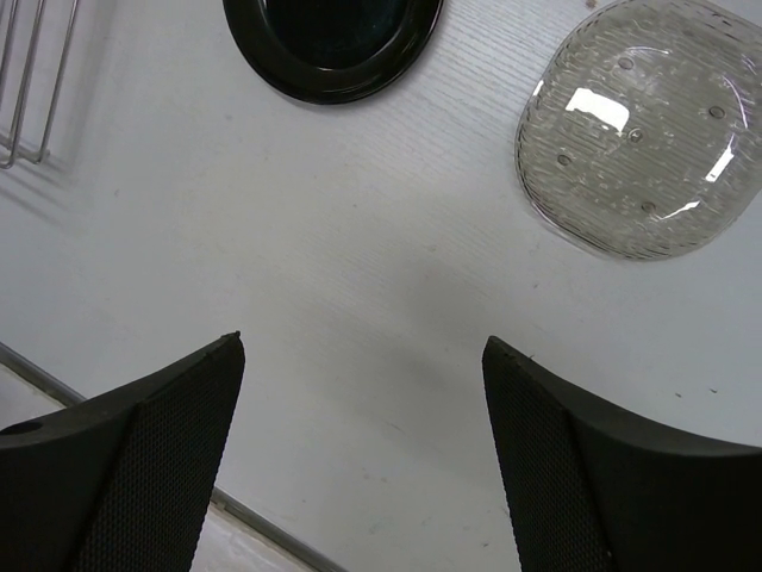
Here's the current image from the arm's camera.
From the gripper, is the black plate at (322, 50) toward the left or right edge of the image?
left
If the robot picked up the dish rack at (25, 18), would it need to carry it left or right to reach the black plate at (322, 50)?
right
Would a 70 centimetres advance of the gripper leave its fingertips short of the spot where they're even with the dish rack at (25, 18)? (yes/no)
no
